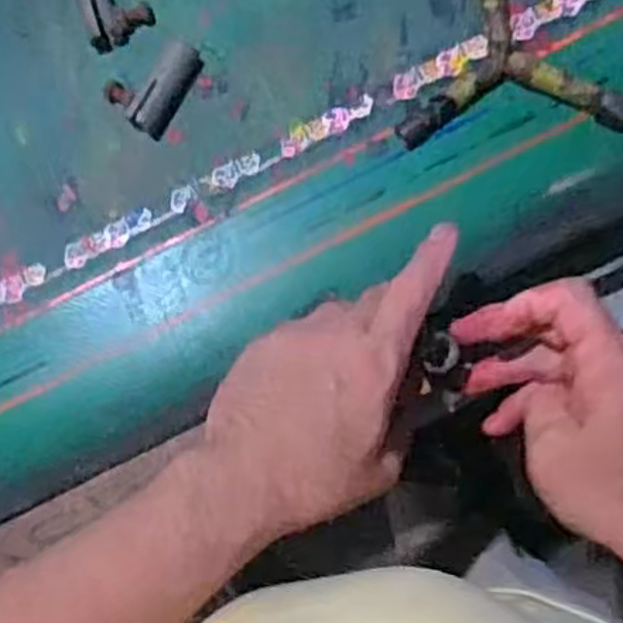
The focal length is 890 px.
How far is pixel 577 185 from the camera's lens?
563mm

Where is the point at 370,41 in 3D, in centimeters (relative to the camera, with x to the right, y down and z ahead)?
(3.5, -16.6, 57.4)

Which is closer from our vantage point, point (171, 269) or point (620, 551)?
point (620, 551)

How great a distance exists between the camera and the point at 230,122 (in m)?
0.570

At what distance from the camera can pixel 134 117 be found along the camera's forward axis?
55.5 cm

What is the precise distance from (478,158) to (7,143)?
0.298 m

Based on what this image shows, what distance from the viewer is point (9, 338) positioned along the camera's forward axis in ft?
1.850

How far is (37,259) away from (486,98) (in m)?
0.296

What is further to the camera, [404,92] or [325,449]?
[404,92]

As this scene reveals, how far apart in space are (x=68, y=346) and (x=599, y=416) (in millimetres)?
324

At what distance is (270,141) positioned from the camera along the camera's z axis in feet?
1.871

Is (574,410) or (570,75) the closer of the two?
(574,410)

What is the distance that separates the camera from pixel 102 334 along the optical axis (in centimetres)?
56.3

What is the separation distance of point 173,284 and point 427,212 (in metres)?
0.164

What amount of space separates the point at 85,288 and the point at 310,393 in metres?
0.203

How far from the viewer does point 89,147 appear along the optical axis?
0.572m

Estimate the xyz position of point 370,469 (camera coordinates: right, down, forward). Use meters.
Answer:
(0.030, 0.081, 0.451)

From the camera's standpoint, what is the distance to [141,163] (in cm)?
56.9

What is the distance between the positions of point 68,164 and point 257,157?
0.402 feet

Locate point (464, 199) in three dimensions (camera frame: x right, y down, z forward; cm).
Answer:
(9.1, -6.6, 56.0)

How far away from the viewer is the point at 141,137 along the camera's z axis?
0.569m
